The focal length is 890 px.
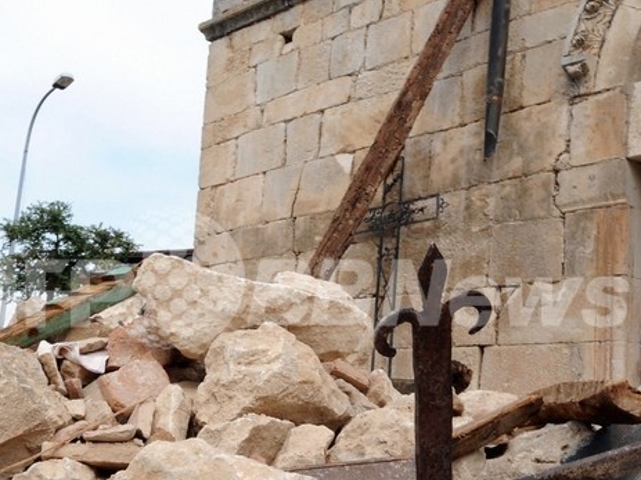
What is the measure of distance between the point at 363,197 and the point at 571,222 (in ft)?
4.76

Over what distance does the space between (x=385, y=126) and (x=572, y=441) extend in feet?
13.0

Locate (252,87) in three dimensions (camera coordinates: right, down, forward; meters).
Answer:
(-0.64, -1.43, 8.39)

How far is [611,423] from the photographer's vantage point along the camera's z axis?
2.86 m

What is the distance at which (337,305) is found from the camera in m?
3.87

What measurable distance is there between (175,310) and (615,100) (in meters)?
3.59

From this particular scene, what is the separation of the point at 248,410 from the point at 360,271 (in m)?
3.95

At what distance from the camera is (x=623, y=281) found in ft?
18.4

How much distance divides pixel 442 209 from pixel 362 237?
0.76 meters

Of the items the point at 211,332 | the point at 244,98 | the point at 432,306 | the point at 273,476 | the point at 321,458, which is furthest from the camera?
the point at 244,98

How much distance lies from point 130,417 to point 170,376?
548 mm

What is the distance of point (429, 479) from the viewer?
5.42 ft

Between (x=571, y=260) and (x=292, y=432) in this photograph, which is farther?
(x=571, y=260)

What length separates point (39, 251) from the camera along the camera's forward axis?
27632mm

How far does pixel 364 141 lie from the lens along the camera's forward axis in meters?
7.26

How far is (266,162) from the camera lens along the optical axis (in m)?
8.03

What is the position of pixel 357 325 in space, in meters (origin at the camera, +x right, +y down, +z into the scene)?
(0.16, 0.38, 3.89)

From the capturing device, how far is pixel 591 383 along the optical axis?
284 centimetres

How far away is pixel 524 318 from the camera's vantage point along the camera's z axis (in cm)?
593

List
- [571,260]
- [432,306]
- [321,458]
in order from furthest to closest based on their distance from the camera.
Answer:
[571,260], [321,458], [432,306]

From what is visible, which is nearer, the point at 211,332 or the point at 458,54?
the point at 211,332

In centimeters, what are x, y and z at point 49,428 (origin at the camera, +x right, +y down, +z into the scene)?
(-98, 68, 314)
